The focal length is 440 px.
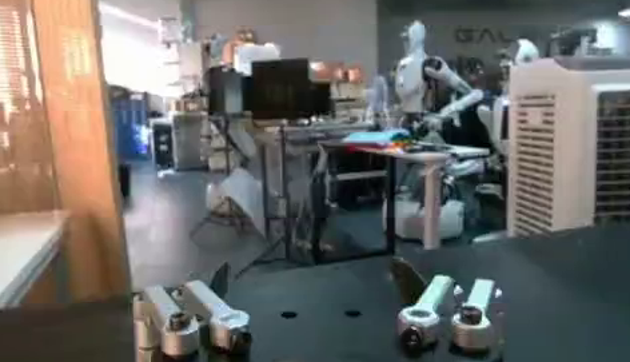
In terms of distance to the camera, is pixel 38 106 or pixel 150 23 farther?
pixel 150 23

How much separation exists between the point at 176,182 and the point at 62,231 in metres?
4.723

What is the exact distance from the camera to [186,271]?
2.767m

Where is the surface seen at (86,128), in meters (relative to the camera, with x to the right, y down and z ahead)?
(-0.539, -0.122, 1.002)

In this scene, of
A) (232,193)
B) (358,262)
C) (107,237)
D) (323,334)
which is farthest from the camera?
(232,193)

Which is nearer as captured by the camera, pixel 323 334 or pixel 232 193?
pixel 323 334

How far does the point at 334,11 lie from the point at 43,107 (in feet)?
21.131

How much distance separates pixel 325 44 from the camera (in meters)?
7.117

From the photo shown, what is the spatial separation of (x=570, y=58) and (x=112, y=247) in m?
1.448

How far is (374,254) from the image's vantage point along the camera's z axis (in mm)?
2871

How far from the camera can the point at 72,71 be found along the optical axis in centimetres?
99.5

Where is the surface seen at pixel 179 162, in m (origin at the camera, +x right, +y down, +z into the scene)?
(-2.013, -0.278, 6.435)

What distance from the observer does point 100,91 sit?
0.922 m

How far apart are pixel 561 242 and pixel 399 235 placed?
2.453 meters

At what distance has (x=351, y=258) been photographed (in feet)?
9.317

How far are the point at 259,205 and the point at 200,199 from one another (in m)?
1.294

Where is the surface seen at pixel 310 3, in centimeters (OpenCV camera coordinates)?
(-7.9, -282.8, 692.1)

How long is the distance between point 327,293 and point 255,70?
1975 mm

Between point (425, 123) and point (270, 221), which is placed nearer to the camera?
point (425, 123)

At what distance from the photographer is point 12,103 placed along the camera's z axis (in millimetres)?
1165

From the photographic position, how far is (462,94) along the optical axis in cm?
302.8

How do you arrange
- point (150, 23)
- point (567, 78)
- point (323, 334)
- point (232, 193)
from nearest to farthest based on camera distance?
point (323, 334), point (567, 78), point (232, 193), point (150, 23)

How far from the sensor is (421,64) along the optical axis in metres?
3.130
